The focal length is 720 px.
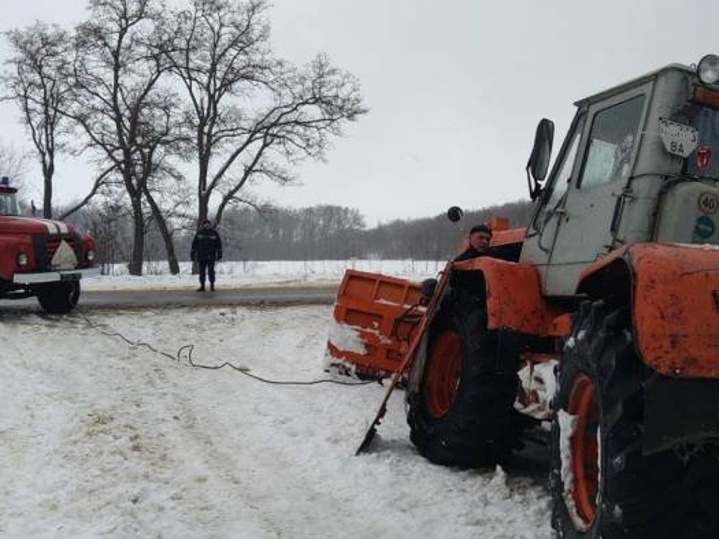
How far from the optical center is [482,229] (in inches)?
260

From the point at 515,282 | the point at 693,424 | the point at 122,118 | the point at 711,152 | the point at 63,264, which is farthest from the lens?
the point at 122,118

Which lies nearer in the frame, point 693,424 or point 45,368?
point 693,424

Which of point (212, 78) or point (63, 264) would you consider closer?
point (63, 264)

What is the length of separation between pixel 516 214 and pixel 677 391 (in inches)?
1096

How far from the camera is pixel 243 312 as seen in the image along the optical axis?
12.9 meters

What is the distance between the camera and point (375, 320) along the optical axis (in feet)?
24.0

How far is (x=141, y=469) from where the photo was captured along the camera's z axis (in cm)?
488

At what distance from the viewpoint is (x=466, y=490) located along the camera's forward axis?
466 cm

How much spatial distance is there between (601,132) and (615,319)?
194cm

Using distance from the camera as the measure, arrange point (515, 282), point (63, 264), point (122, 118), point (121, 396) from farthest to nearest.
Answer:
point (122, 118), point (63, 264), point (121, 396), point (515, 282)

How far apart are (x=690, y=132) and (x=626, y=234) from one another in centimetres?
63

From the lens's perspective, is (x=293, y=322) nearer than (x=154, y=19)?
Yes

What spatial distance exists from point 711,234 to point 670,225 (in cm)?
20

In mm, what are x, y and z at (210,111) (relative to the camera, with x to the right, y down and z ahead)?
(-5909, -6256, 28250)

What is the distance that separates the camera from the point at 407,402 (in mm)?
5882

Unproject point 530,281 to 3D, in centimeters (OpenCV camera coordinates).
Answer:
(117, 8, 492)

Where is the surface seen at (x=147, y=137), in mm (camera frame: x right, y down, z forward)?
(-7826, -4869, 26269)

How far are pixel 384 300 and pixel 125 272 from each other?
26.9 meters

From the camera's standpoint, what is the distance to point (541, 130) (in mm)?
4802

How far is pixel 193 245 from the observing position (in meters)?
19.1

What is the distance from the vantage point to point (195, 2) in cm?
2767

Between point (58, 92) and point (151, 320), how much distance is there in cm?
1907
